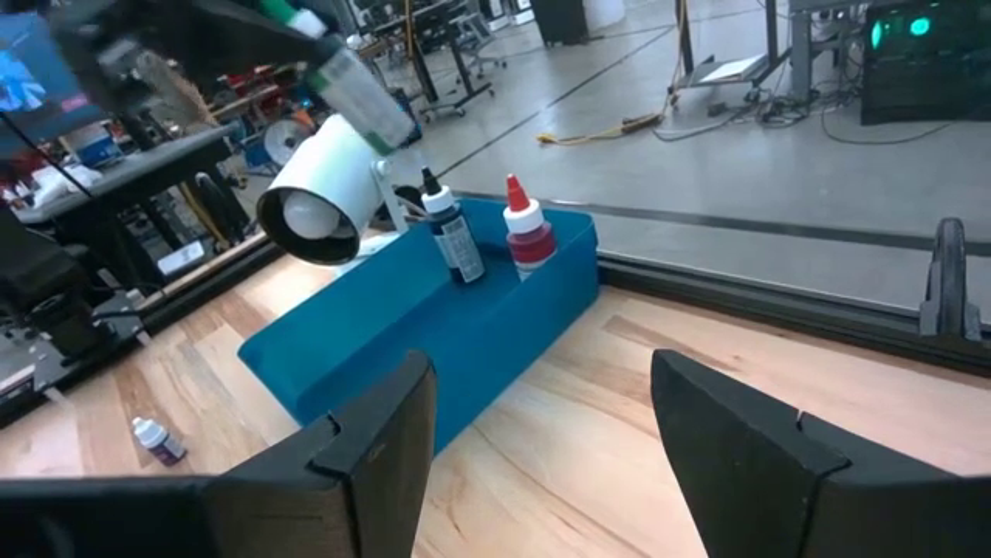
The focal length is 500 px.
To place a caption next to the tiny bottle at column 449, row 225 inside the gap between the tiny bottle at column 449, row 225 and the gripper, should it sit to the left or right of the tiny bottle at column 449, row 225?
right
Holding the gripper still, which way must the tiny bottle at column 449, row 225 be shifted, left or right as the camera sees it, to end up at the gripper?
right
